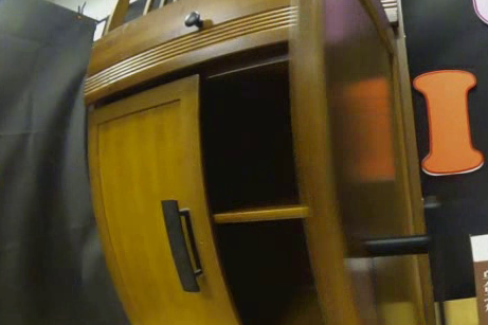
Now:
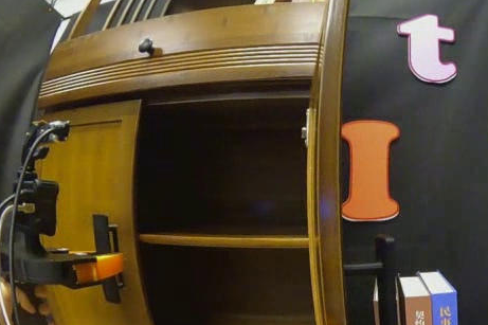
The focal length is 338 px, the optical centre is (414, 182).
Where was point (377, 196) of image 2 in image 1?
[459, 147]
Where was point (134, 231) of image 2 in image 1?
[208, 212]
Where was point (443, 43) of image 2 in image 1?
out of view
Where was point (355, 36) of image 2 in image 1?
out of view
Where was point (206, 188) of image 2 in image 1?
[282, 158]
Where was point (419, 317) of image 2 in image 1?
out of view
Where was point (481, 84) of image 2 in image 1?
out of view
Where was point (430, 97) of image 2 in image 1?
out of view
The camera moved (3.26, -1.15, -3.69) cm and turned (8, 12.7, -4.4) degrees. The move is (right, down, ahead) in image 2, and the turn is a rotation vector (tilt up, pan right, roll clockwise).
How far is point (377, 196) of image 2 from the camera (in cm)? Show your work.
In image 1: (459, 147)
Lens distortion: small
With the camera's turn undone = (459, 147) rotated by (-8, -12.7, 4.4) degrees = (384, 195)
Disparity in x = 384 - 377 = 7 px, too small to triangulate
Estimated depth ≈ 94.8 cm
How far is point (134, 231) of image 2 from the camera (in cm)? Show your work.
In image 1: (208, 212)
Lens distortion: too large to triangulate
Estimated depth ≈ 35.7 cm
